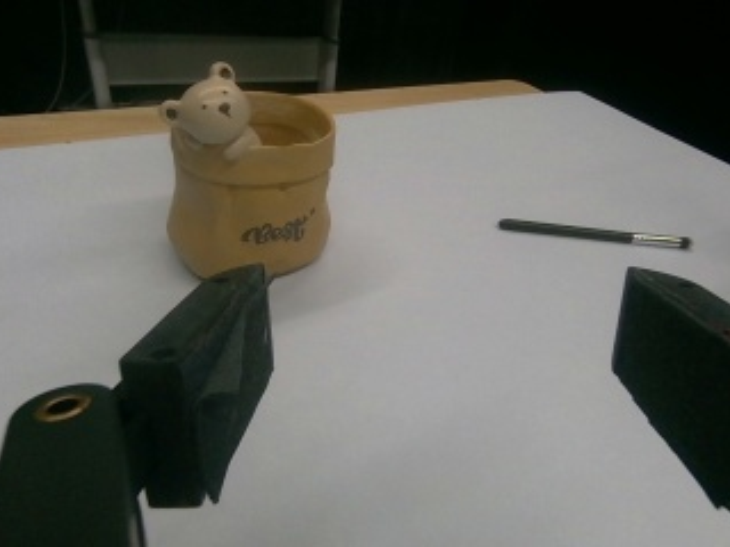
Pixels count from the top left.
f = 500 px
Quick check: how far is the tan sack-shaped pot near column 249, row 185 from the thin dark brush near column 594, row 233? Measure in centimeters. roughly 25.2 cm
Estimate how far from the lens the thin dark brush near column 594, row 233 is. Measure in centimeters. Close to 35.0 cm.
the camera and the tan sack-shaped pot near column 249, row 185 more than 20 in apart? no
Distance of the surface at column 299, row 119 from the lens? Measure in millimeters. Maybe 271 mm.
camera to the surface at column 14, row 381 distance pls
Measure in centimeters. Maybe 20.0 cm.
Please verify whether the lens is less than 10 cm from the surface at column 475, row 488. no
